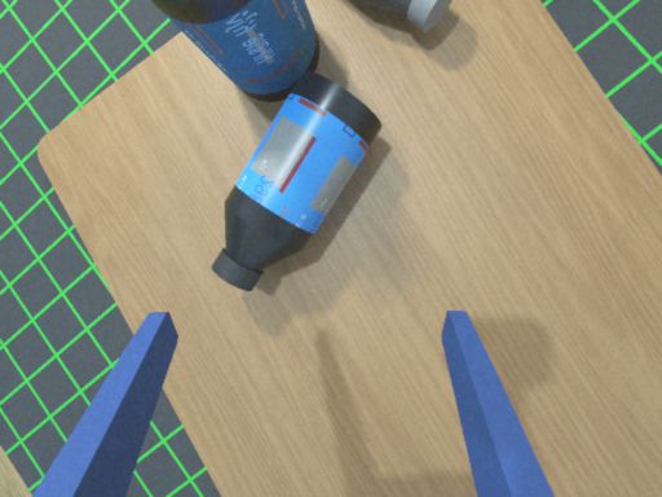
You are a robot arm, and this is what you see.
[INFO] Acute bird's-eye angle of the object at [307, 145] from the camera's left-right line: 57°
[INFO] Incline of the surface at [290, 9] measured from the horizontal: 90°
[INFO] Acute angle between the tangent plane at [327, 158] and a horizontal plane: 37°
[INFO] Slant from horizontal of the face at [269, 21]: 90°
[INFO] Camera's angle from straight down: 10°
